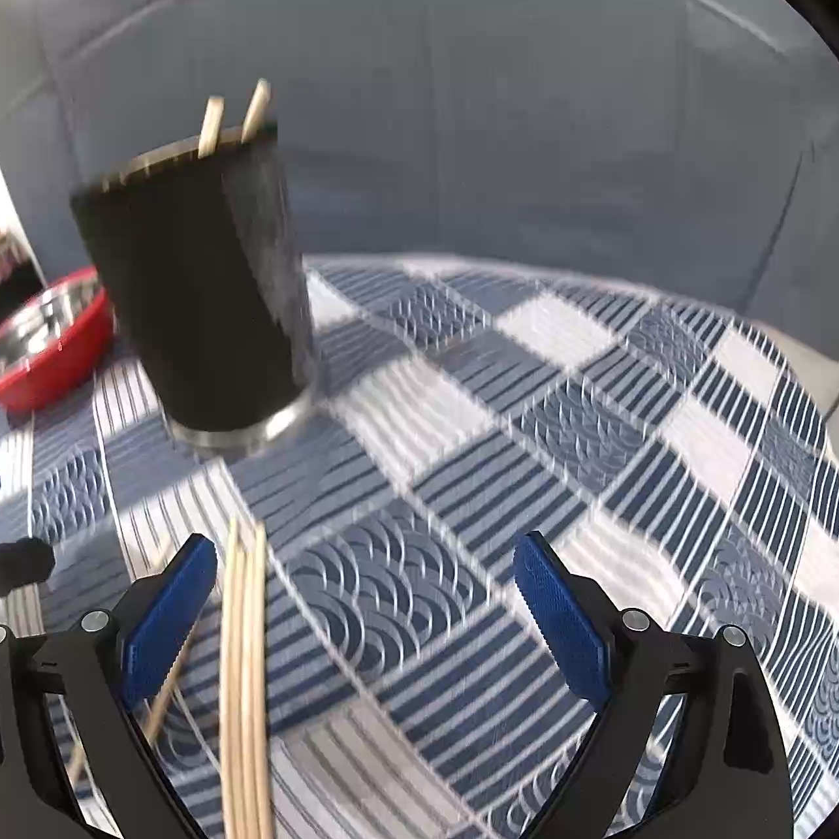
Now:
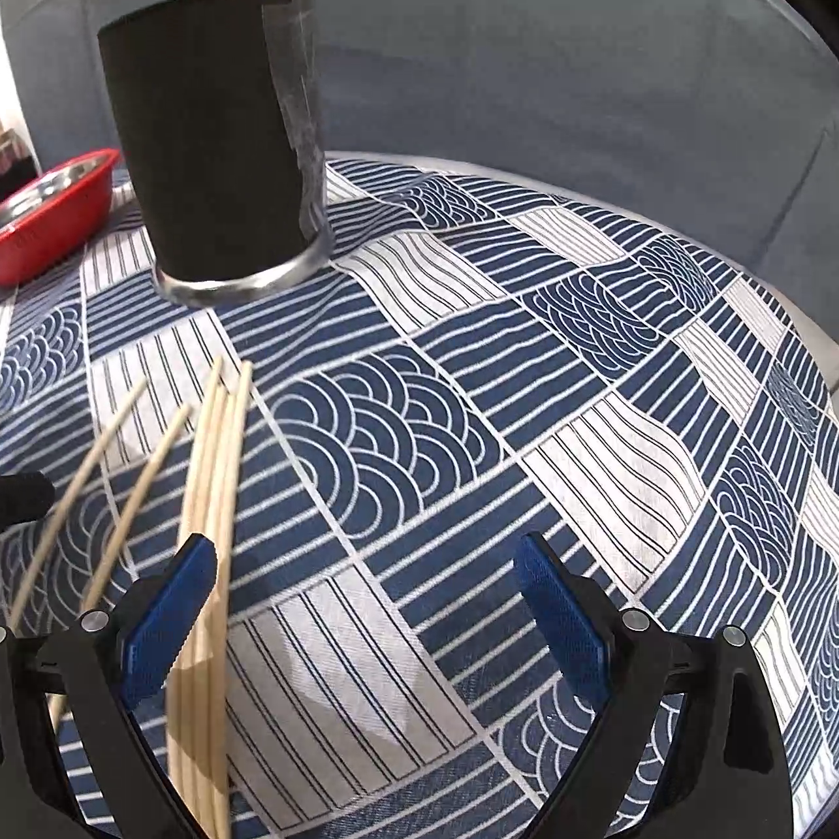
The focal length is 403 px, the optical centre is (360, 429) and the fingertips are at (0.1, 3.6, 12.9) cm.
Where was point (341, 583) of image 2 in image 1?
[357, 714]
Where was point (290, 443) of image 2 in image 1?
[305, 601]
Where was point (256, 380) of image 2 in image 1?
[270, 542]
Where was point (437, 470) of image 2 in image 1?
[430, 616]
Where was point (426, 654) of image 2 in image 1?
[426, 763]
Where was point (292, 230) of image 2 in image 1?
[288, 385]
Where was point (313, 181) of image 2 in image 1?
[301, 337]
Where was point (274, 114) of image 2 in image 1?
[251, 284]
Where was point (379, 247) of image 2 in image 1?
[372, 383]
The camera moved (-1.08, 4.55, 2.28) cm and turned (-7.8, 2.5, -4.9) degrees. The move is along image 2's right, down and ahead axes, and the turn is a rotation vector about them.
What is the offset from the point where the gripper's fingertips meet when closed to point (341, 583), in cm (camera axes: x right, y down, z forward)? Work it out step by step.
Same point in image 1: (357, 714)
Lens distortion: too large to triangulate
Depth ≈ 12.4 cm
Right of the camera ≈ -0.6 cm
Down from the camera ≈ 5.0 cm
From the fingertips = (right, down, depth) - fingertips = (-0.6, 5.0, 12.4) - (0.1, 3.6, 12.9) = (-0.7, 1.4, -0.5) cm
Between the fingers? maybe
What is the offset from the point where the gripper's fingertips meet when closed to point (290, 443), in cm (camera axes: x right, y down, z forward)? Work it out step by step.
Same point in image 1: (305, 601)
Lens distortion: too large to triangulate
Depth ≈ 15.3 cm
Right of the camera = (x - centre x) × depth / focal length = (290 - 360) × 15.3 / 403 = -2.7 cm
Down from the camera = (y - centre y) × depth / focal length = (443 - 429) × 15.3 / 403 = 0.5 cm
From the fingertips = (right, down, depth) - fingertips = (-2.7, 0.5, 15.3) - (0.1, 3.6, 12.9) = (-2.8, -3.1, 2.4) cm
Between the fingers? no
